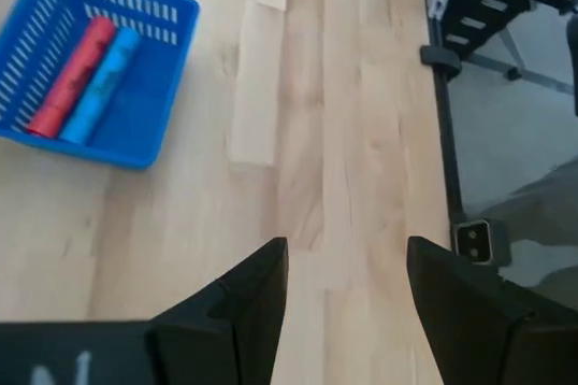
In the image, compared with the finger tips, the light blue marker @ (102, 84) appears higher.
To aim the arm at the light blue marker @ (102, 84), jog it 18.9 centimetres left and 4.4 centimetres up.
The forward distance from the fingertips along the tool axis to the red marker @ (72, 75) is 19.6 centimetres.
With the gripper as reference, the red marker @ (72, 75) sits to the left.
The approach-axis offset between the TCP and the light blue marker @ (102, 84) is 20.0 centimetres.
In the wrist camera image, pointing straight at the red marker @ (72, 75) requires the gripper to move up.
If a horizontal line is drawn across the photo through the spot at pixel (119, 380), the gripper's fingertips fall above it.
